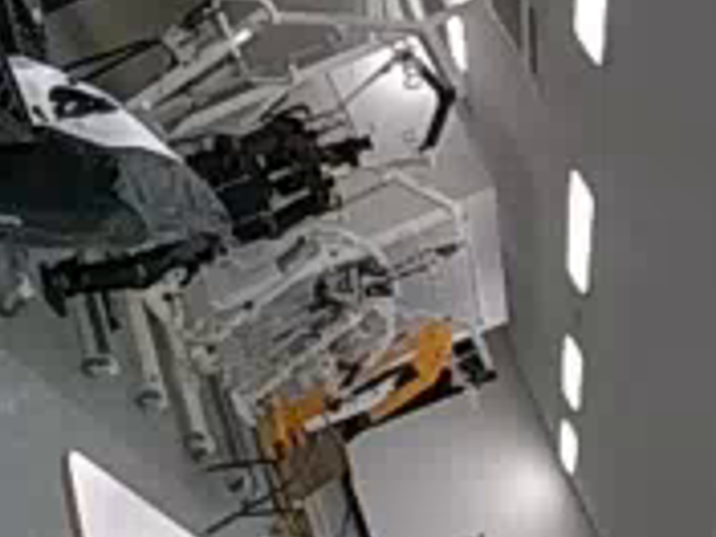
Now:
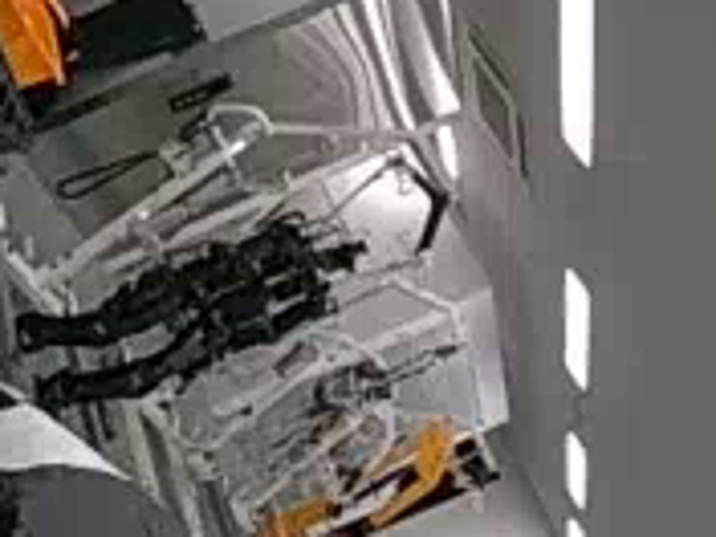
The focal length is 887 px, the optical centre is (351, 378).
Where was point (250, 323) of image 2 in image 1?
[253, 217]
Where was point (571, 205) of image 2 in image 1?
[580, 104]
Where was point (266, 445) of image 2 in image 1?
[267, 339]
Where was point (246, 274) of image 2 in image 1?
[250, 168]
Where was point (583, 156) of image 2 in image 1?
[594, 52]
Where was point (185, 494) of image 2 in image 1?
[187, 385]
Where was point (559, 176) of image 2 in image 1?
[569, 74]
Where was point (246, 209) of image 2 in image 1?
[251, 100]
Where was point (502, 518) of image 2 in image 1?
[497, 417]
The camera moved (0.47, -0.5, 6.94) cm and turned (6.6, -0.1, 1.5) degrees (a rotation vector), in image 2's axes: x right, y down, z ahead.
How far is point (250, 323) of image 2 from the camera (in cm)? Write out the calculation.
Match in image 1: (253, 217)
Lens distortion: small
With the camera's turn undone = (253, 217) rotated by (-6.6, 0.1, -1.5) degrees = (253, 323)
Shift in x = 253 - 250 = 3 px, too small to triangulate
Depth: about 341.2 cm
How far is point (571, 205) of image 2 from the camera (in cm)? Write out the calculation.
Match in image 1: (580, 104)
Lens distortion: small
With the camera's turn undone = (580, 104) rotated by (-6.6, 0.1, -1.5) degrees = (569, 207)
Shift in x = 569 - 571 = -2 px, too small to triangulate
Depth: about 515.0 cm
